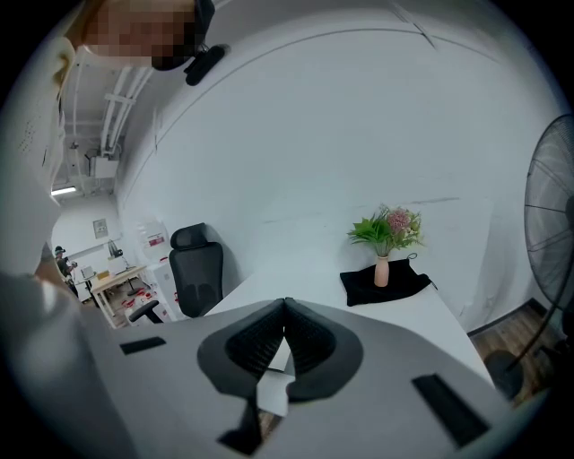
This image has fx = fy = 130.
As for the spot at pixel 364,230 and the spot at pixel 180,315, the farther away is the spot at pixel 180,315.
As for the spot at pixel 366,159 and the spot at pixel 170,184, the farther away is the spot at pixel 170,184.
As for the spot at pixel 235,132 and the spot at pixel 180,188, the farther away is the spot at pixel 180,188.
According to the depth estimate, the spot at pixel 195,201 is 867 mm from the camera.
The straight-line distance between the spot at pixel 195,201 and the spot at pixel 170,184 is 419 mm.
